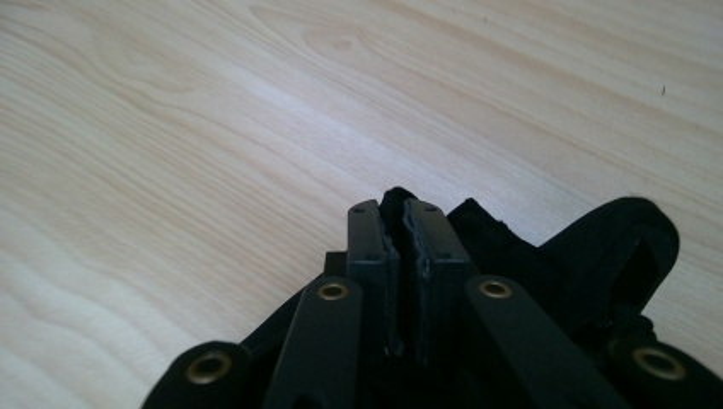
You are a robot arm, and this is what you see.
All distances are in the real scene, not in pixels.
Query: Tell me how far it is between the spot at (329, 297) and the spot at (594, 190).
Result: Approximately 148 mm
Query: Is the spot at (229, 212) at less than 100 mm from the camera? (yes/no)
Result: No
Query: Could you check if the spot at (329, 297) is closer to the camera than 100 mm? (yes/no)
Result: Yes
